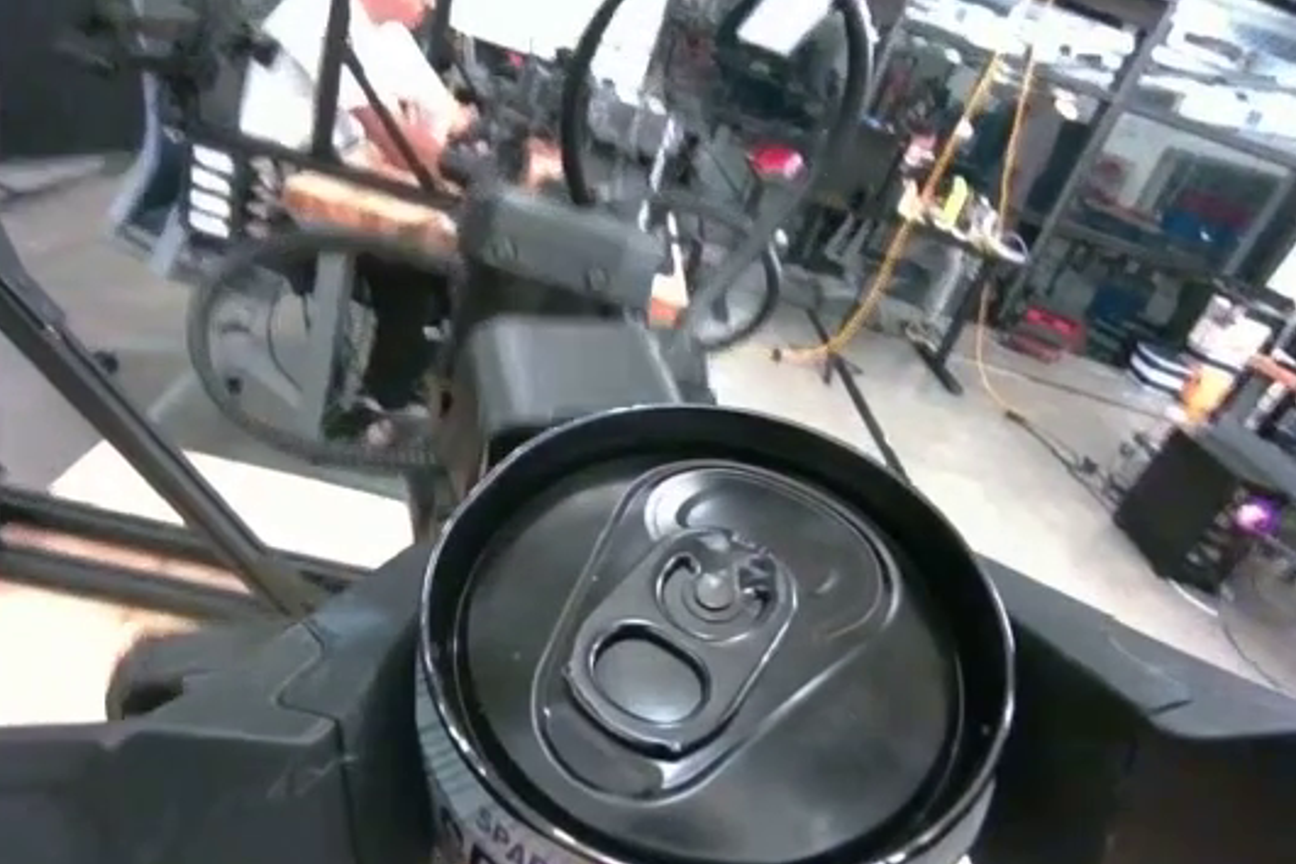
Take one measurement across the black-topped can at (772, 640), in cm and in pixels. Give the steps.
Physical size ≈ 5.7 cm
Edges: (420, 642), (1008, 639)
Apparent size = √((1008 - 420)² + (642 - 639)²) = 588 px
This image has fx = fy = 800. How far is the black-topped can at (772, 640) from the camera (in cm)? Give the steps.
Distance from the camera = focal length · physical size / apparent size = 800 · 5.7 / 588 = 7.8 cm
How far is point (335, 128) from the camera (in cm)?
166.2
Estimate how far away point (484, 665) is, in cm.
7.6
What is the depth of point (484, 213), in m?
0.225
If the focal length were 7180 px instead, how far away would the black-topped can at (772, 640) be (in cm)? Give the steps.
Distance from the camera = focal length · physical size / apparent size = 7180 · 5.7 / 588 = 69.6 cm
